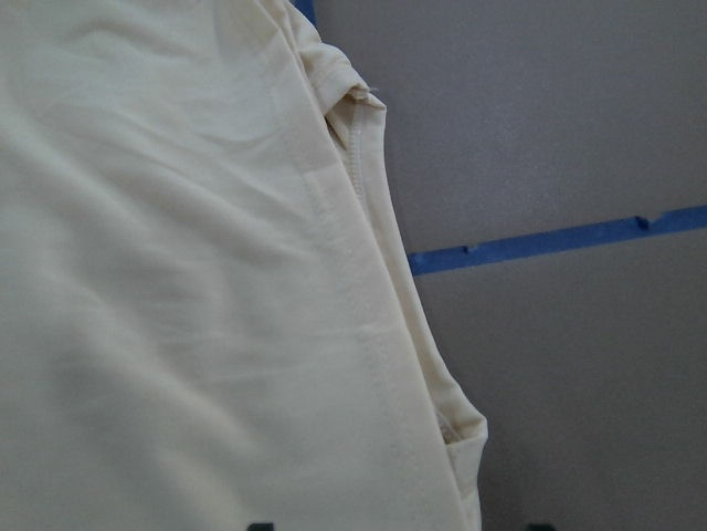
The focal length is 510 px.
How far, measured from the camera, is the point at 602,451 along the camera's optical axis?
18.4 cm

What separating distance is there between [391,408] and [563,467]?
6.5 centimetres

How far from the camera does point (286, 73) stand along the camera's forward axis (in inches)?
10.05

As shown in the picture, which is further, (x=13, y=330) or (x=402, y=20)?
(x=402, y=20)

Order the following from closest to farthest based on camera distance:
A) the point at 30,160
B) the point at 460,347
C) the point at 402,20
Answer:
the point at 460,347 < the point at 30,160 < the point at 402,20

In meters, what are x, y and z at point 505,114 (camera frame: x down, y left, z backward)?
(-0.072, -0.072, -0.245)

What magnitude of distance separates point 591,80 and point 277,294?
0.183 meters

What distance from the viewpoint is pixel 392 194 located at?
23.5cm

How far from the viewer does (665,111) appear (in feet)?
0.783

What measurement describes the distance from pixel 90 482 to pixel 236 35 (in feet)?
0.727

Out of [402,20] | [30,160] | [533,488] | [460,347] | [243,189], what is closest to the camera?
[533,488]

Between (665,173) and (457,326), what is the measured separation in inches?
4.65

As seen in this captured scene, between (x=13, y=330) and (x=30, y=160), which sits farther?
(x=30, y=160)

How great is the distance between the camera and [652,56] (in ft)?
0.825

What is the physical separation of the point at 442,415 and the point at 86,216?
17.9 centimetres

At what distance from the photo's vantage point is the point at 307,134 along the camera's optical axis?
0.785 feet

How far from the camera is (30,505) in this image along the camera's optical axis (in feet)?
0.600

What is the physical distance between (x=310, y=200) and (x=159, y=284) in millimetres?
73

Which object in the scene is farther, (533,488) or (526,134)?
(526,134)

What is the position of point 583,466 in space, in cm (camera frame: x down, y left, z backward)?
(7.2, -8.2, -18.2)

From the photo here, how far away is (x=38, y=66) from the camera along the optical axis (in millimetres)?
271

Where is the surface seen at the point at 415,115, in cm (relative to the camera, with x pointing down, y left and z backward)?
(-7.2, -3.0, -25.0)

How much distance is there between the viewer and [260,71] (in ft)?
0.854
